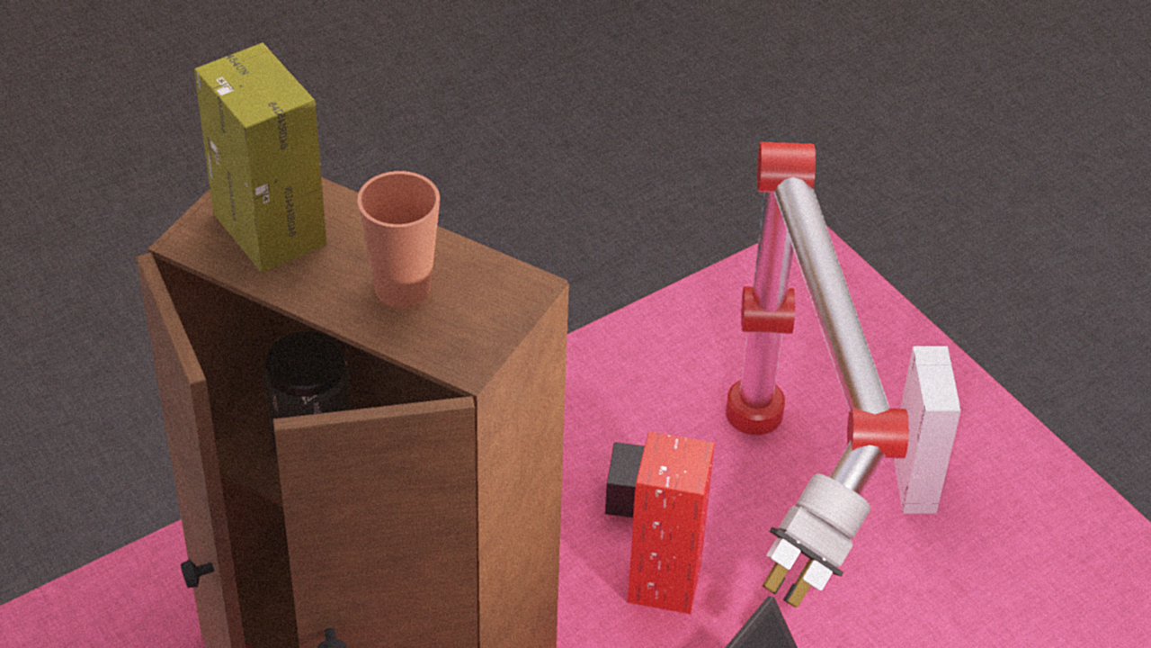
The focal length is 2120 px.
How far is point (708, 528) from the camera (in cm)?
241.4
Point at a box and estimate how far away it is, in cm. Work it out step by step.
Pixel: (927, 428)
Edge pixels: (915, 512), (939, 346)
Apparent size = √((939 − 915)² + (512 − 346)²) = 168 px
Actual size ≈ 20.0 cm
Distance = focal length × actual size / apparent size = 2120 × 20.0 / 168 = 252.4 cm
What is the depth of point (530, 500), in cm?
200.3
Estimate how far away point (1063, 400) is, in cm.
339.6
